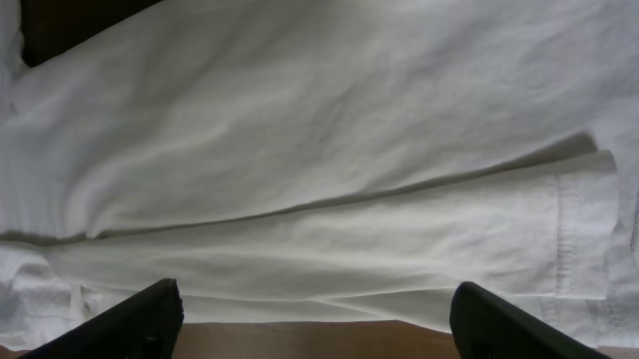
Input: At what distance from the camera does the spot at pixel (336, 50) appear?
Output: 17.8 cm.
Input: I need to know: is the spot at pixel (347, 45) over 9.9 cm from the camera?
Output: Yes.
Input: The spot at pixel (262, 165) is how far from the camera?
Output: 22.1 cm.
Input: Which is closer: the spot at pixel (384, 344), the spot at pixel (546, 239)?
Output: The spot at pixel (546, 239).
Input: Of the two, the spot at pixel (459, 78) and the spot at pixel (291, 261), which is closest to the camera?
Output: The spot at pixel (459, 78).
